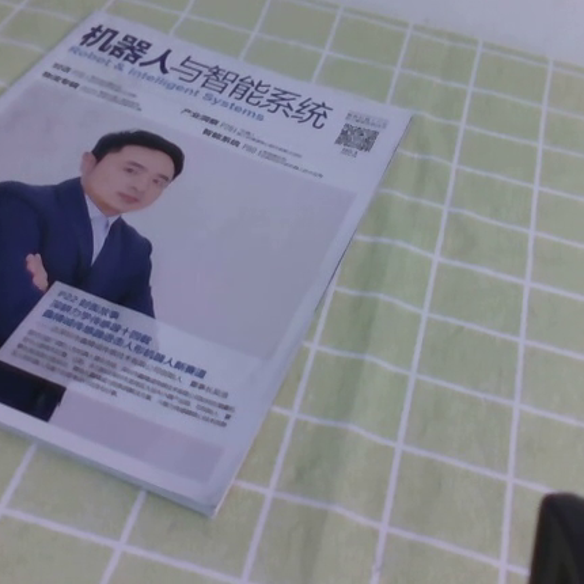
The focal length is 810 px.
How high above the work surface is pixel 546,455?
0 mm.
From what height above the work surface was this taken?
302 mm.
